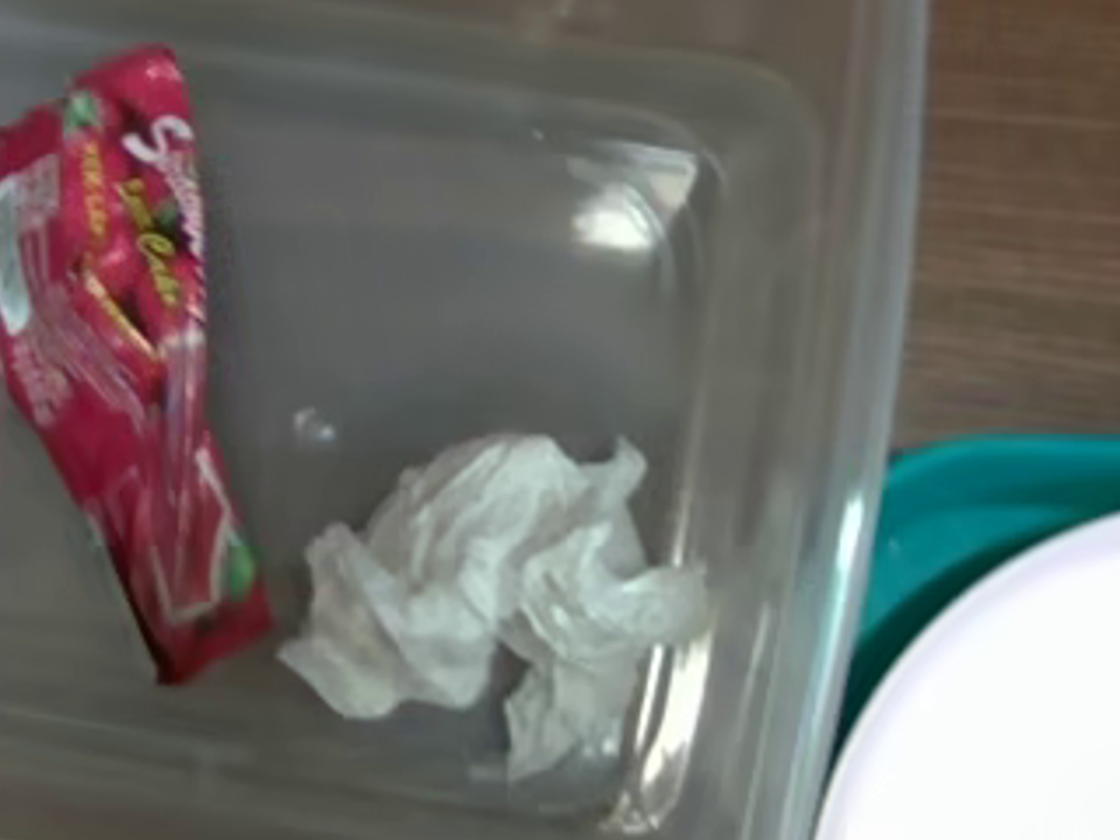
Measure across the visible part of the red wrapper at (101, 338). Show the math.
Real size ≈ 12.2 cm
Endpoints: (64, 100), (151, 653)
Size in pixels = √((151 − 64)² + (653 − 100)²) = 560 px
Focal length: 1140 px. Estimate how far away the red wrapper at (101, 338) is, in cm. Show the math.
Distance = focal length × real size / size in pixels = 1140 × 12.2 / 560 = 24.8 cm
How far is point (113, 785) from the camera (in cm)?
26.6
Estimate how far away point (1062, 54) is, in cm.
26.8
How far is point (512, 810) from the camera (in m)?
0.257
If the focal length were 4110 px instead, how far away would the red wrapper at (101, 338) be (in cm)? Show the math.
Distance = focal length × real size / size in pixels = 4110 × 12.2 / 560 = 89.5 cm
